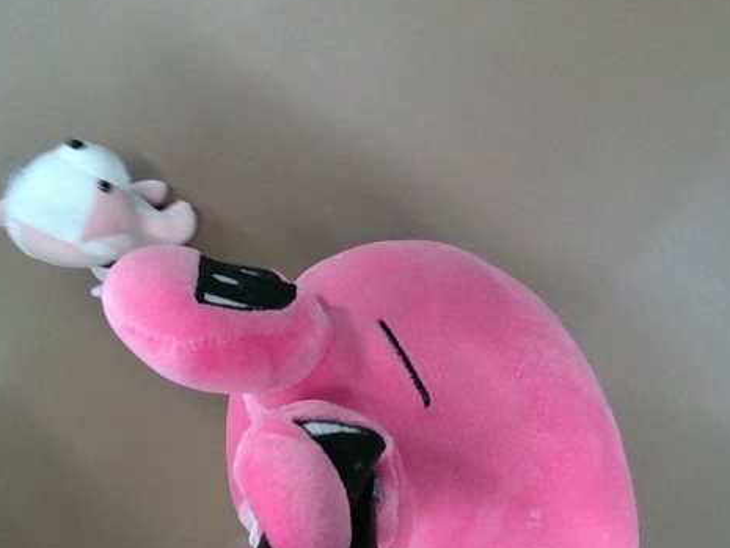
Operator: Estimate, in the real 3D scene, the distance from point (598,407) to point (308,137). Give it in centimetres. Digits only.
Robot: 45.3
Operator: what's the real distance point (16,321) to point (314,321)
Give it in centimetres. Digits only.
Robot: 70.7
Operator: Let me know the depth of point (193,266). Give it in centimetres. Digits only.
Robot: 17.0
